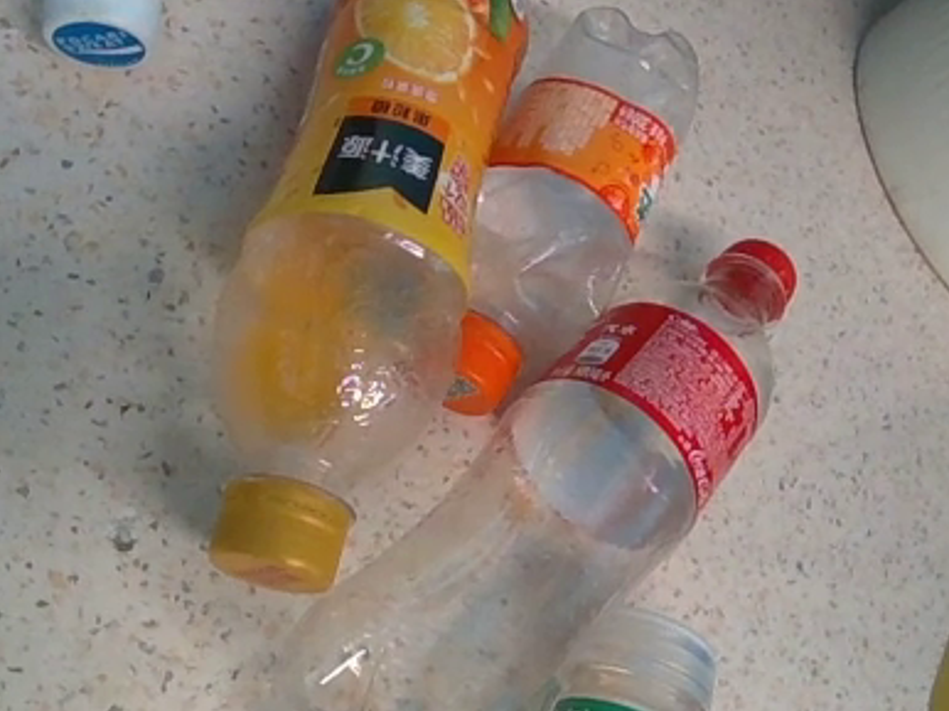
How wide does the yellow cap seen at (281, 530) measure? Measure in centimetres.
~2.8 centimetres
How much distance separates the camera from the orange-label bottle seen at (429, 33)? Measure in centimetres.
~27.1 centimetres
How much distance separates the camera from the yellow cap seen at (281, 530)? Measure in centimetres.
~21.0 centimetres
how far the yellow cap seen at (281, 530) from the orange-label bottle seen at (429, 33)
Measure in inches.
~5.7 inches
